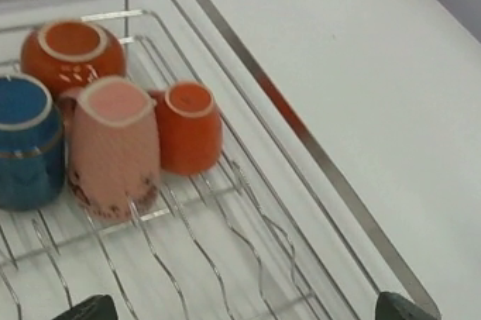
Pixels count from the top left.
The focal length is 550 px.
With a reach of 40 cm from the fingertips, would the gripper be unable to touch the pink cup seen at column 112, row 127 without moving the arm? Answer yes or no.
No
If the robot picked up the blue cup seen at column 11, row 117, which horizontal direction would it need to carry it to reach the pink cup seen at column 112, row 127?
right
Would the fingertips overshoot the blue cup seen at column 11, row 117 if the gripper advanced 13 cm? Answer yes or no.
No
